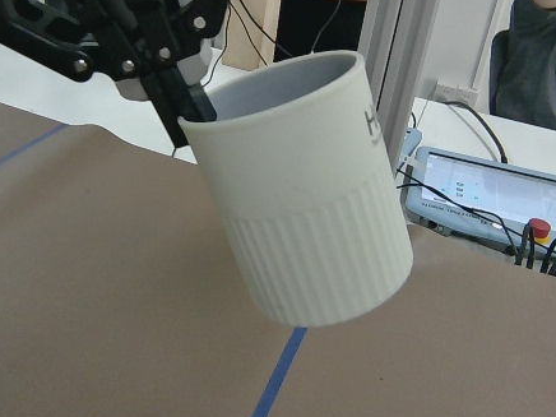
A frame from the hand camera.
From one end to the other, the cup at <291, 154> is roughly 12.1 centimetres.
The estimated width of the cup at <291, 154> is 7.2 centimetres.
